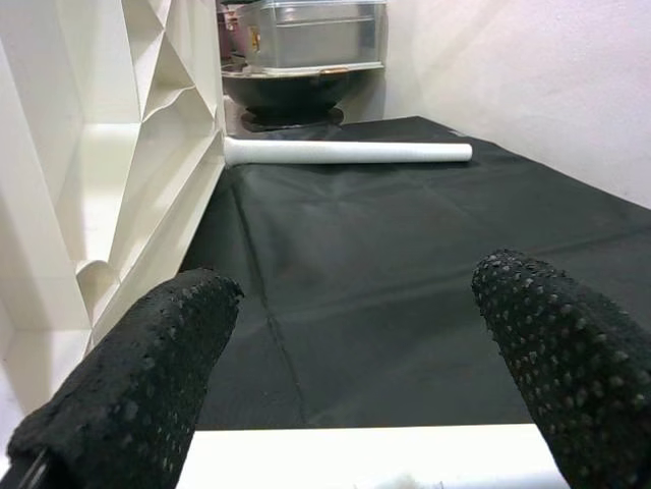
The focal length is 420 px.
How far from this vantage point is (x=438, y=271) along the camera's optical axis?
37.4cm

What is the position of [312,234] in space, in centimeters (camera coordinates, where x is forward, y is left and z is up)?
(43.7, 1.7, 1.0)

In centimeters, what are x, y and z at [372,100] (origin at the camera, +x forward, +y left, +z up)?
(110.6, -11.5, 38.1)

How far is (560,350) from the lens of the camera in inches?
2.80

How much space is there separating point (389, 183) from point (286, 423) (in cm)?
40.4

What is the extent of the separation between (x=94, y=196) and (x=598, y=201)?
55.8 centimetres

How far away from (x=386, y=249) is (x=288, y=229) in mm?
107

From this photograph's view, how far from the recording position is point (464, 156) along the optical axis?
66.7 cm

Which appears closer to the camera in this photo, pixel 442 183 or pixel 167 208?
pixel 167 208

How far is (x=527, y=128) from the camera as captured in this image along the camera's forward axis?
69.7 centimetres

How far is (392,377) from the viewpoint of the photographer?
10.26 inches

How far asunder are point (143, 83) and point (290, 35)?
2.393 ft

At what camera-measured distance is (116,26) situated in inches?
10.01

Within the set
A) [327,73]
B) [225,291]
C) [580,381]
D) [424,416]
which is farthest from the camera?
[327,73]

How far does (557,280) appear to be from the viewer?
0.260 ft

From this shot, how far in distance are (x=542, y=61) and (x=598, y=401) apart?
72.1cm

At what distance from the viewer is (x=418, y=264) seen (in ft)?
1.264

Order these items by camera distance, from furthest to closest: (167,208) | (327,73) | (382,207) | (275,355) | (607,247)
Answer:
(327,73) > (382,207) > (607,247) > (167,208) > (275,355)

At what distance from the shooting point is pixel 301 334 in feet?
0.966

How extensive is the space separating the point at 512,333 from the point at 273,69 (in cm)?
97.9

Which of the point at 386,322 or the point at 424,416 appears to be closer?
the point at 424,416

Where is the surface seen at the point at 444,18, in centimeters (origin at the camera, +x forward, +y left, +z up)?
(81.9, -22.5, 44.3)
